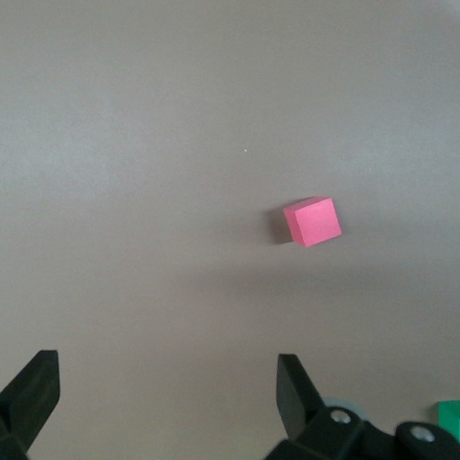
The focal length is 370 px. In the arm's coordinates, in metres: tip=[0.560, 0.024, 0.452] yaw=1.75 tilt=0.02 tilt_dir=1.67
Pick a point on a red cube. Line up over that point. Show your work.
Red cube: pixel (312, 220)
Where the gripper would land: (180, 246)
Gap right in the image: about 0.203 m
Gap up in the image: about 0.043 m
Image right, in the arm's axes = (cos(yaw), sin(yaw)) = (cos(1.75), sin(1.75)) = (-0.178, 0.984)
Image up, in the arm's axes = (-sin(yaw), cos(yaw)) = (-0.984, -0.178)
Move = gap right * image right + gap up * image up = 0.203 * (-0.178, 0.984) + 0.043 * (-0.984, -0.178) = (-0.078, 0.192) m
New position = tip + move = (0.560, 0.024) + (-0.078, 0.192) = (0.482, 0.216) m
Distance to move = sqrt((-0.078)^2 + 0.192^2) = 0.207 m
Already lined up (within 0.02 m)? 0.207 >= 0.02, so no
